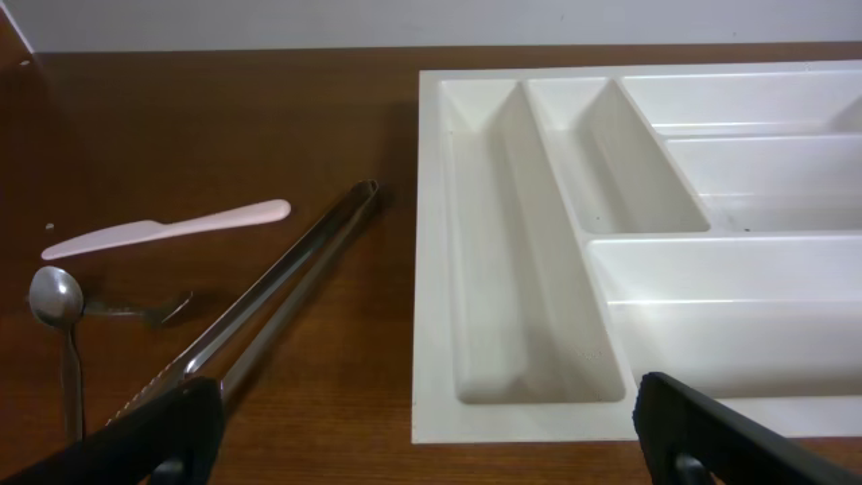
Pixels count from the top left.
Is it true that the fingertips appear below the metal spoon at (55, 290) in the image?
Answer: yes
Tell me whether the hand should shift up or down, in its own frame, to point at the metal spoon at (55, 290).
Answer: down
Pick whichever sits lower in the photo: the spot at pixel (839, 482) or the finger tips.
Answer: the spot at pixel (839, 482)
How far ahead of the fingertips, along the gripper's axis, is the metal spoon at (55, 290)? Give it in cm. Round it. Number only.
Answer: 16
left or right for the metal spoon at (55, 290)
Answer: left
